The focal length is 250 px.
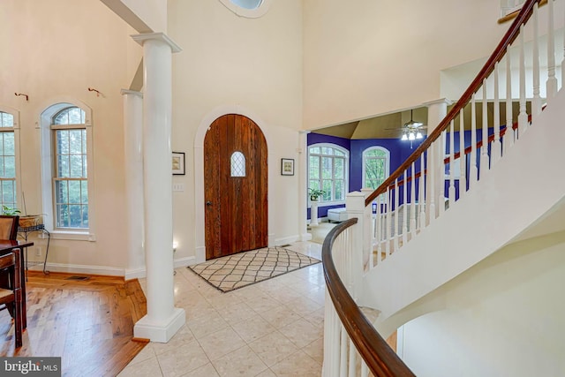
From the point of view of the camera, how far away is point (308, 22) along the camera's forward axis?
5035 millimetres

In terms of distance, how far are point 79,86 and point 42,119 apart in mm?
747

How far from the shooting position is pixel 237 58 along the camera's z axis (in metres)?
4.30

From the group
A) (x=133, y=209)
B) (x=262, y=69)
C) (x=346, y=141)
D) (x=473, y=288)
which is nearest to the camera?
(x=473, y=288)

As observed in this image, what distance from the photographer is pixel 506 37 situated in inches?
67.4

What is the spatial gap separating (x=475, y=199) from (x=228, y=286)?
2587 mm

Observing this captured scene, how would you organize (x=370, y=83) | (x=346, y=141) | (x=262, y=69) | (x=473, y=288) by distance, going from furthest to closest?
(x=346, y=141) → (x=262, y=69) → (x=370, y=83) → (x=473, y=288)

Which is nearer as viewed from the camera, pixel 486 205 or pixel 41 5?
pixel 486 205

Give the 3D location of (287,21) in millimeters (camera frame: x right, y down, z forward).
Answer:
(94, -3227, 4914)

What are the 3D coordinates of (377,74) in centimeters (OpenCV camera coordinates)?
(143, -171, 382)

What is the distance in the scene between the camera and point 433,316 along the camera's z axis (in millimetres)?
3215

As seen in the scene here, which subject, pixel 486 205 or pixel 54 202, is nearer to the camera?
pixel 486 205

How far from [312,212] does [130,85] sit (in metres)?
5.20

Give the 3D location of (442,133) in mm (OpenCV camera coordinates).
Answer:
(1361, -465, 2158)

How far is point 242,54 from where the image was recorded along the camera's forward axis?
4.35 m

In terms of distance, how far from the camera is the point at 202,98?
12.9 ft

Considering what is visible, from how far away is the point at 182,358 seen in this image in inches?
71.1

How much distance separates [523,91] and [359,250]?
1.74 metres

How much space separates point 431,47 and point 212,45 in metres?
3.13

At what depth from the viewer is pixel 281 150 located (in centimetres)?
487

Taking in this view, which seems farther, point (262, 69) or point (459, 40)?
point (262, 69)

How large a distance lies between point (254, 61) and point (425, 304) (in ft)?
14.5

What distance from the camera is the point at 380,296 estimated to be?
2561 millimetres
